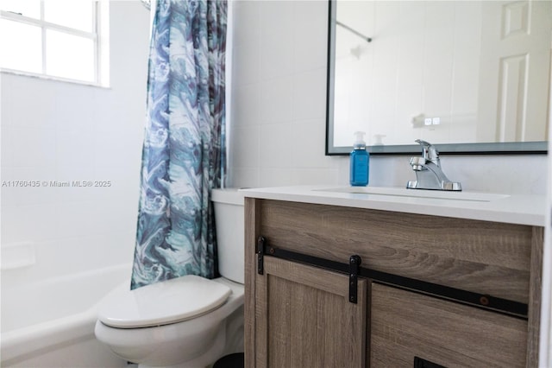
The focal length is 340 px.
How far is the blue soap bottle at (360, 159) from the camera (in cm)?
115.0
